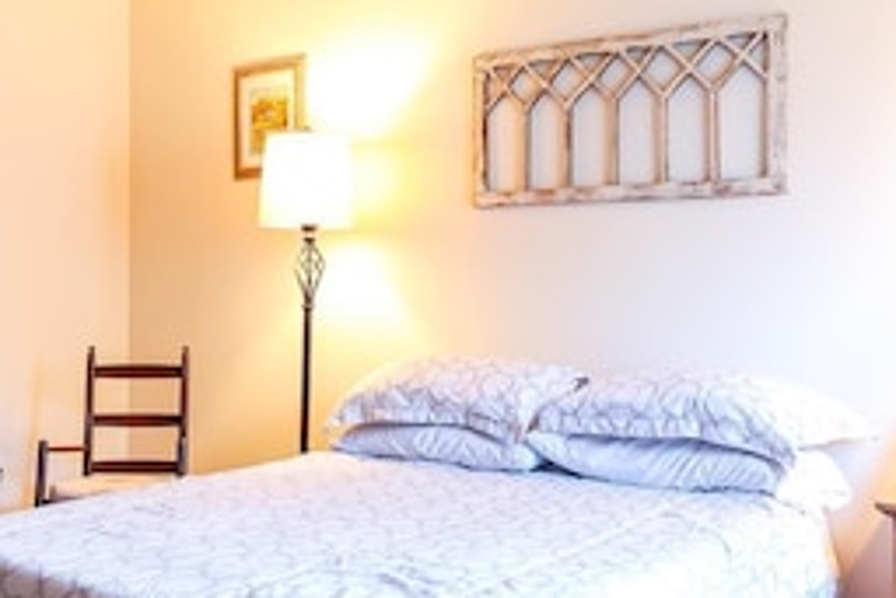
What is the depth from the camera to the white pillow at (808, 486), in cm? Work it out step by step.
Edges: (773, 493), (852, 493)
Physical span across the view ≈ 20.1 cm
Apparent span = 852 - 773 = 79 px
Focal length ≈ 1050 px
Depth = focal length · physical span / apparent span = 1050 · 20.1 / 79 = 267.2 cm
